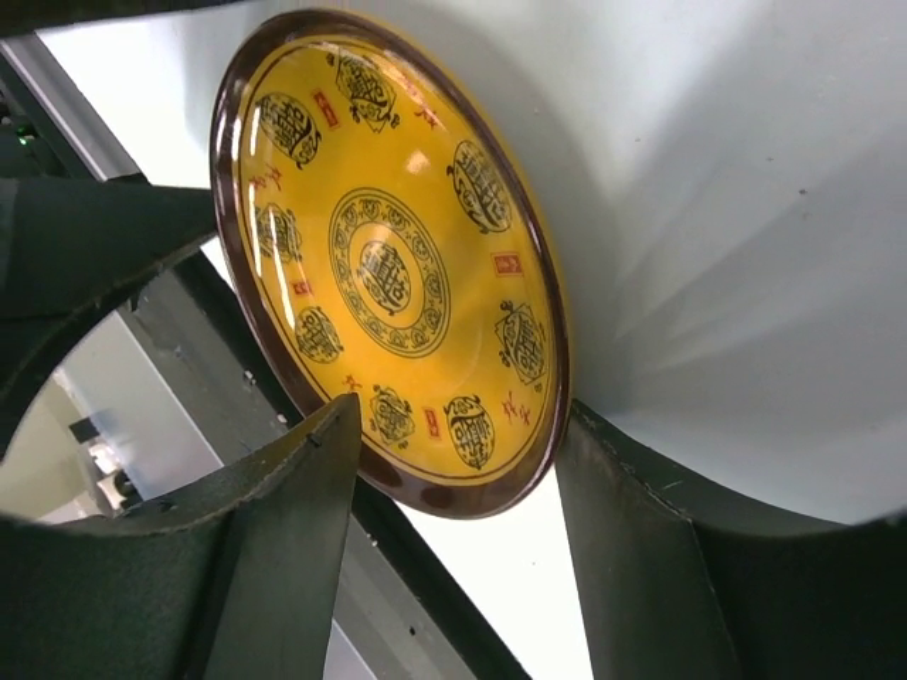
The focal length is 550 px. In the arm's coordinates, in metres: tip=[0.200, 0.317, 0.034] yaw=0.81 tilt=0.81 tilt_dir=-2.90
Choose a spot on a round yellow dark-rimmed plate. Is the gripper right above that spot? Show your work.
Round yellow dark-rimmed plate: at (391, 269)
Where the gripper would land: (485, 385)
Gap right in the picture: about -0.035 m
Gap up in the picture: about 0.026 m
Picture right, in the arm's axes = (cos(yaw), sin(yaw)) = (cos(0.81), sin(0.81)) = (0.689, 0.724)
Picture up, in the arm's axes = (-sin(yaw), cos(yaw)) = (-0.724, 0.689)
Move = gap right * picture right + gap up * picture up = -0.035 * (0.689, 0.724) + 0.026 * (-0.724, 0.689) = (-0.043, -0.007) m
Goal = tip + move = (0.200, 0.317) + (-0.043, -0.007) = (0.157, 0.310) m
Length of the move = sqrt((-0.043)^2 + (-0.007)^2) = 0.044 m
Lined up (within 0.02 m)? 0.044 >= 0.02, so no
